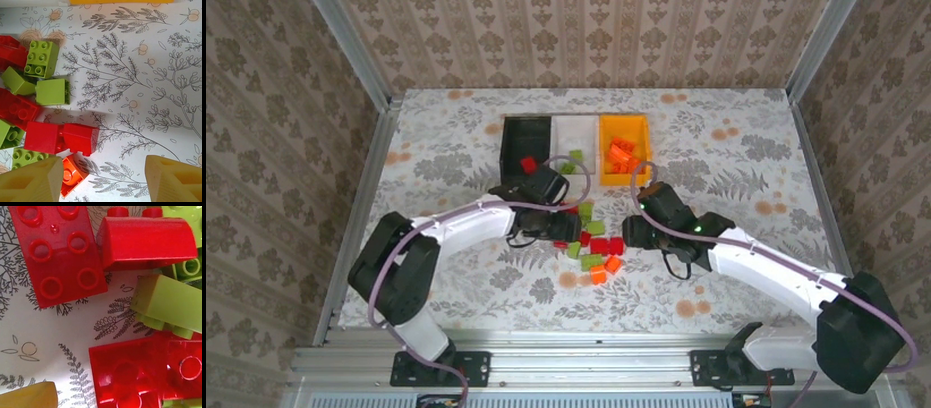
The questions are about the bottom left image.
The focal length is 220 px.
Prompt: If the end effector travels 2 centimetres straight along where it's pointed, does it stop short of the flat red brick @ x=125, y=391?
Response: no

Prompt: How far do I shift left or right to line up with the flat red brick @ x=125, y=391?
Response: 0.3 centimetres left

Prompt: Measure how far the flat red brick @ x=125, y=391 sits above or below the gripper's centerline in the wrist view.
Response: 1.0 centimetres down

